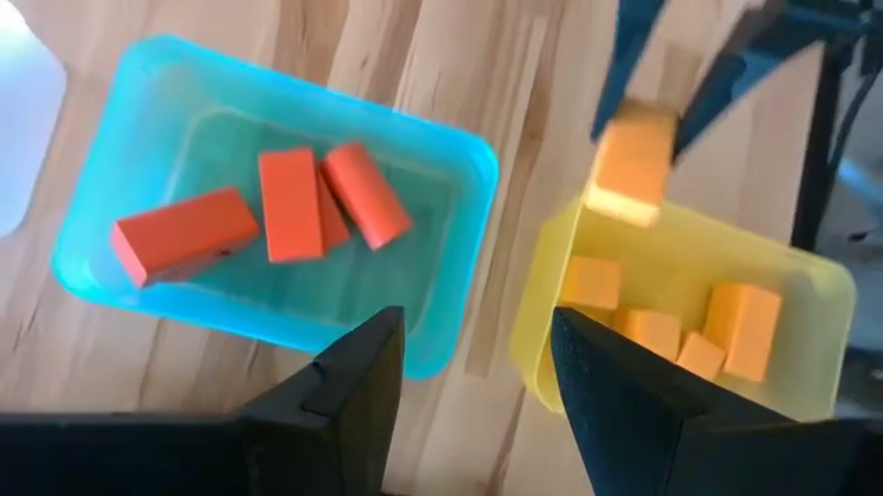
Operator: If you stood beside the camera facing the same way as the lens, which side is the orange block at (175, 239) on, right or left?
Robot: Left.
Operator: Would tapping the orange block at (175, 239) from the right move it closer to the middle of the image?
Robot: No.
